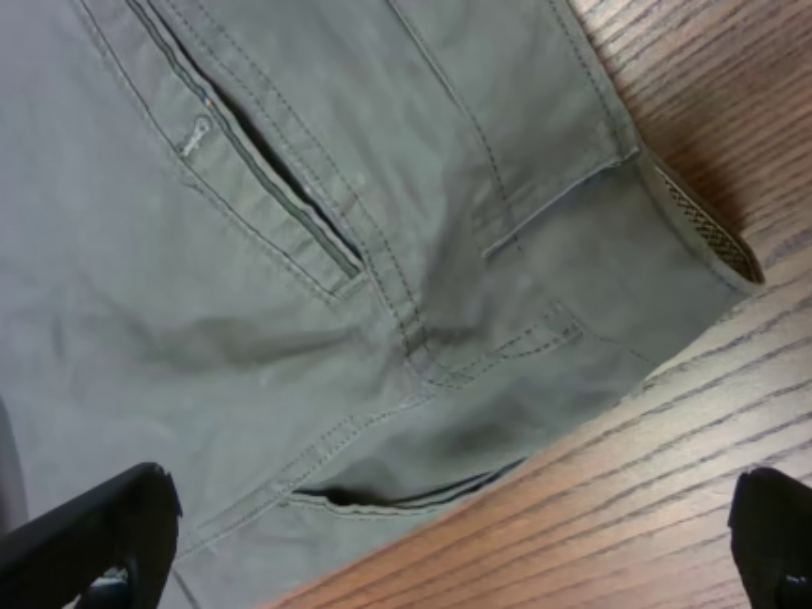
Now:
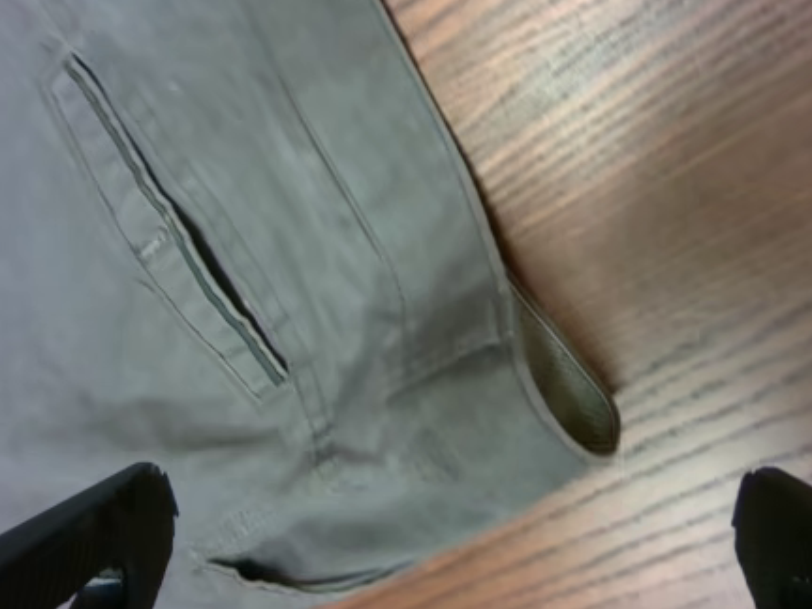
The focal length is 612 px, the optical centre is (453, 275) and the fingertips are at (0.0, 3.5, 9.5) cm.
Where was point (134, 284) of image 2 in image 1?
[179, 188]
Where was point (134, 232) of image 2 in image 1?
[173, 126]
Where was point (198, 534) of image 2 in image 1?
[279, 465]
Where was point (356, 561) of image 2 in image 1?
[459, 467]
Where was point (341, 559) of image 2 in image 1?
[442, 468]
